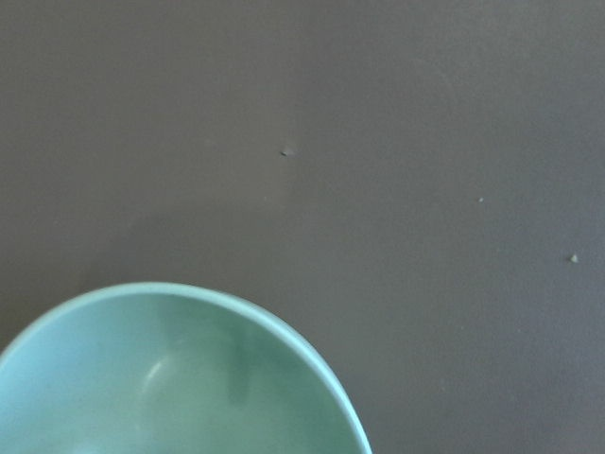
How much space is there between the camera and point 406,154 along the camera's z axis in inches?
7.14

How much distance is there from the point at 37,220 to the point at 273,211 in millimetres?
113

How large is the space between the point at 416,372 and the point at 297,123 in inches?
4.56

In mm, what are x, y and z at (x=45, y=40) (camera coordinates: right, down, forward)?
(-121, -87, 204)

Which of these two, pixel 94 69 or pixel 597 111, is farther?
pixel 94 69

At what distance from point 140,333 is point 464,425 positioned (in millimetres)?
137

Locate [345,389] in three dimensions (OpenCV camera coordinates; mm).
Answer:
(18, 69, 184)

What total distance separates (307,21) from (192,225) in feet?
0.33

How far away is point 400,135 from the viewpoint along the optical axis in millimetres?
182

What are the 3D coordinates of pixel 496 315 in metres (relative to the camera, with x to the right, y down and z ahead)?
(0.078, 0.036, 0.176)

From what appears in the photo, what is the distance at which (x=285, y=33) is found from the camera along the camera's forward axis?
0.19 m

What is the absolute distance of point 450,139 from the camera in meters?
0.18

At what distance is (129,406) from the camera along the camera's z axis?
0.597ft

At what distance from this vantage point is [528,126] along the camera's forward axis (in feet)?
0.57

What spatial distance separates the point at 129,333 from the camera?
0.572ft

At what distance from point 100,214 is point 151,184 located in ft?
0.09

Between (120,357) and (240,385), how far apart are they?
5.0cm

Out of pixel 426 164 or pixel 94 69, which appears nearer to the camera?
pixel 426 164

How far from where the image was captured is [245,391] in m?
0.18

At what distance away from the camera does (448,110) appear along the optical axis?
179 millimetres
